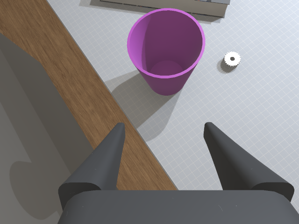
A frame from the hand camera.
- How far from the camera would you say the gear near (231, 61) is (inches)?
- Roughly 12.5 in.
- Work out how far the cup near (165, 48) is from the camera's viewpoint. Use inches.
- Maybe 12.2 in.
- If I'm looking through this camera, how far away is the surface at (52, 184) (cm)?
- Roughly 60.1 cm from the viewpoint.
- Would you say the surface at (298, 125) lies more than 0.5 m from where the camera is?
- No
